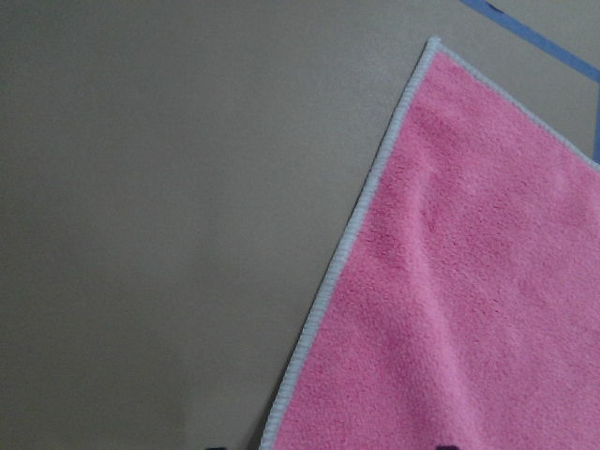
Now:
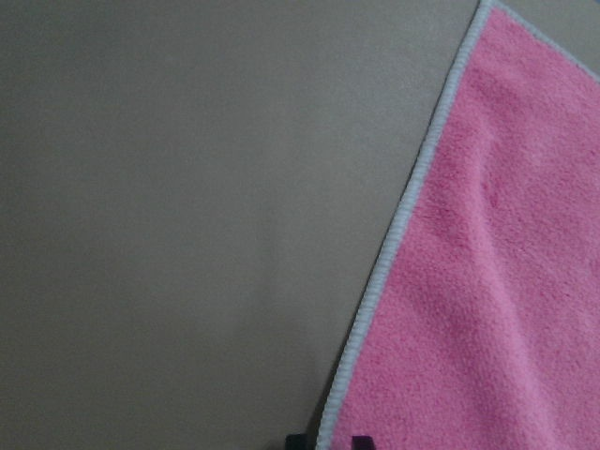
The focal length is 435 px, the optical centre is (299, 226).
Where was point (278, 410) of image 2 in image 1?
[229, 414]
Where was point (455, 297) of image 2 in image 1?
[392, 313]
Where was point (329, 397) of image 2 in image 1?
[274, 403]
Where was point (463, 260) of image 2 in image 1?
[399, 280]
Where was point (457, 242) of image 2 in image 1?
[395, 264]
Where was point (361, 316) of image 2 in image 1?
[307, 330]
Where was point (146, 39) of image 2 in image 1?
[117, 79]
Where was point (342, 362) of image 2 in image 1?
[288, 371]
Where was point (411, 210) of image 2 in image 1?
[355, 234]
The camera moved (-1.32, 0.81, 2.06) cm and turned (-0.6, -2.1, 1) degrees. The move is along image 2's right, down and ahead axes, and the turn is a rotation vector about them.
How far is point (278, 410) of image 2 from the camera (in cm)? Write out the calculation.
Match in image 1: (229, 414)
Lens distortion: small
With the camera's turn undone = (229, 414) rotated by (0.6, 2.1, -1) degrees = (249, 409)
Parallax in x = 249 − 278 = -29 px
Pixels from centre = 249 − 299 = -50 px
Depth = (focal length × move right − pixels from centre × move ahead) ÷ parallax = (435 × (-1.32) − (-50) × 2.06) ÷ (-29) = (-574.2 − (-103)) ÷ (-29) = -471.2 ÷ (-29) = 16.2 cm
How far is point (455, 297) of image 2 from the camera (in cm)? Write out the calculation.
Match in image 1: (392, 313)
Lens distortion: small
With the camera's turn undone = (392, 313) rotated by (0.6, 2.1, -1) degrees = (410, 307)
Parallax in x = 410 − 455 = -45 px
Pixels from centre = 410 − 299 = 111 px
Depth = (focal length × move right − pixels from centre × move ahead) ÷ parallax = (435 × (-1.32) − 111 × 2.06) ÷ (-45) = (-574.2 − 228.66) ÷ (-45) = -802.86 ÷ (-45) = 17.8 cm
